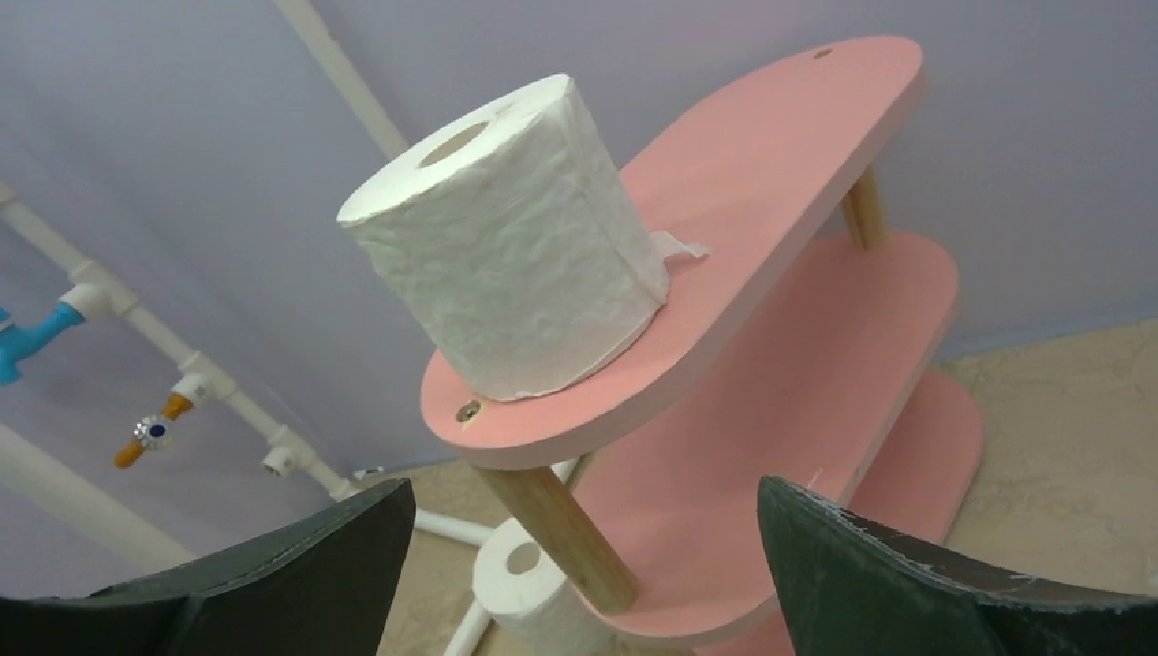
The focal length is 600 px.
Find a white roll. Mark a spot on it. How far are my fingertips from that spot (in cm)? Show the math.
Where the fingertips would meet: pixel (580, 482), depth ≈ 14.6 cm
White roll: pixel (492, 222), depth ≈ 21.3 cm
Forward = object depth − fingertip depth = 21.3 − 14.6 = 6.7 cm
Right of the fingertips ≈ -3.3 cm
Down from the fingertips ≈ -7.7 cm
Total distance = √(forward² + right² + down²) = √(6.7² + (-3.3)² + (-7.7)²) = 10.7 cm
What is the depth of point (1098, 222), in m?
0.522
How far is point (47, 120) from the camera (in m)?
0.670
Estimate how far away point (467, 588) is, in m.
0.687
